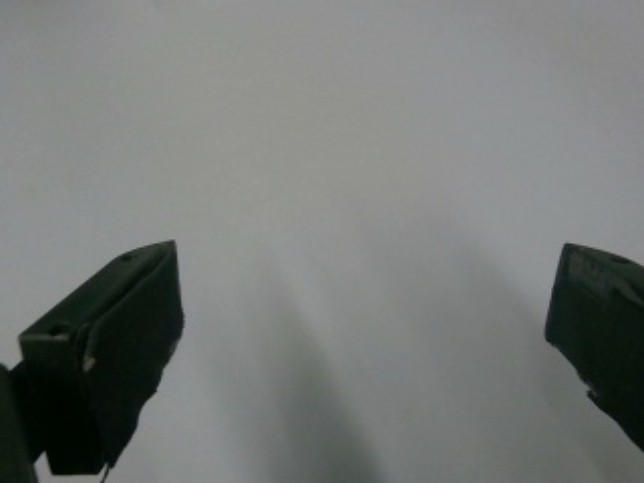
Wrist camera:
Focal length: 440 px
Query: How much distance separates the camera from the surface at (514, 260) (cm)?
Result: Around 18.6 cm.
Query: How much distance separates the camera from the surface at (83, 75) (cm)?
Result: Around 27.9 cm.
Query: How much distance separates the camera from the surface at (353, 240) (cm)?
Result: Around 19.7 cm.
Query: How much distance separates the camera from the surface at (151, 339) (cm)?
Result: Around 8.0 cm.
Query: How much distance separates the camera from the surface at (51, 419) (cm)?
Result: Around 6.5 cm.
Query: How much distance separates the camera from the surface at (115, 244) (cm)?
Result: Around 20.4 cm.
